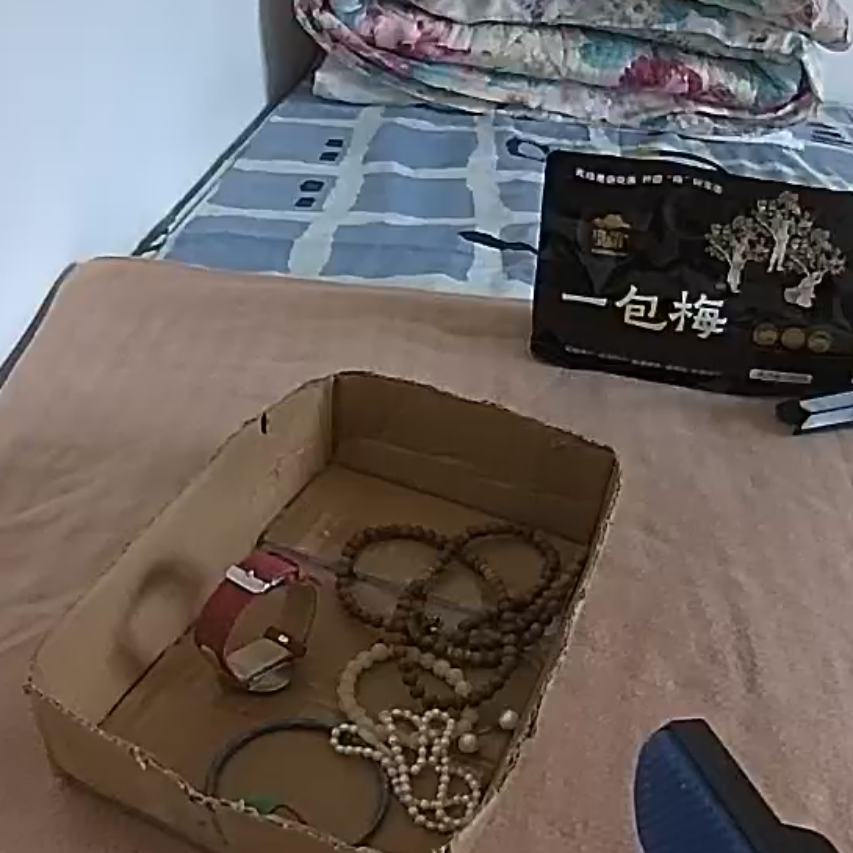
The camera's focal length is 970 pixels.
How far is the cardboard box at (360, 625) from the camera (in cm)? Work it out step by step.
True size: about 18.6 cm
Endpoints: (152, 523), (536, 712)
Apparent size = sqrt((536 - 152)^2 + (712 - 523)^2) = 428 px
Distance from the camera = focal length * true size / apparent size = 970 * 18.6 / 428 = 42.2 cm
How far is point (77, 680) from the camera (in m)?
0.374
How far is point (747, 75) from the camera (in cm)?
112.3
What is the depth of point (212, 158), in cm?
104.6
